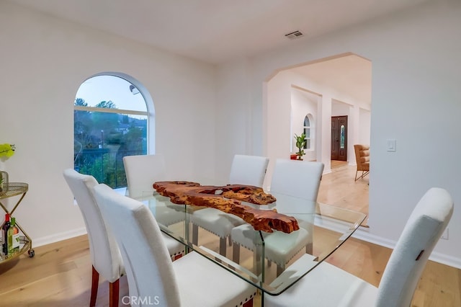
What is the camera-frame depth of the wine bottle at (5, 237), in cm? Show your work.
Edge pixels: (6, 213), (3, 254)
Physical span across the line of sight ≈ 35.3 cm
Span in the image = sqrt((6 - 3)^2 + (254 - 213)^2) = 41 px
Focal length ≈ 230 px
Depth = focal length * physical span / span in the image = 230 * 35.3 / 41 = 198.0 cm
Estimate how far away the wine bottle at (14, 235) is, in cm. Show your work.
Edge pixels: (12, 217), (14, 252)
Physical span across the line of sight ≈ 30.8 cm
Span in the image = sqrt((14 - 12)^2 + (252 - 217)^2) = 35 px
Depth = focal length * physical span / span in the image = 230 * 30.8 / 35 = 202.4 cm
